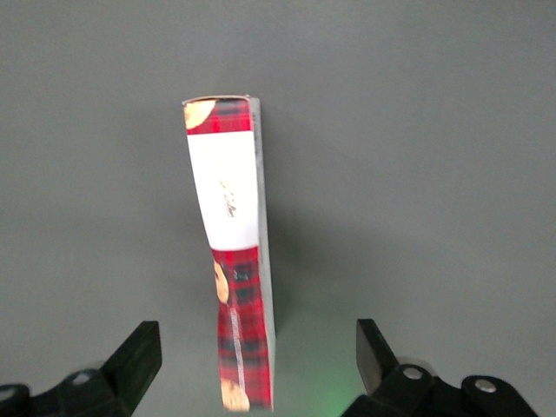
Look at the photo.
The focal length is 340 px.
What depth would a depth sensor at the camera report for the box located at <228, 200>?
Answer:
20.9 cm
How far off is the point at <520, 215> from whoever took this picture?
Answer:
30.9 cm
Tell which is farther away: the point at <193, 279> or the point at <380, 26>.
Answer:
the point at <193, 279>
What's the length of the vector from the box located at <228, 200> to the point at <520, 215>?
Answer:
27.3 cm
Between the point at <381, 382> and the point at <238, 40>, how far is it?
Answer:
25.9 cm
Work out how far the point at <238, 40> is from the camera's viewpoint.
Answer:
26.8 cm
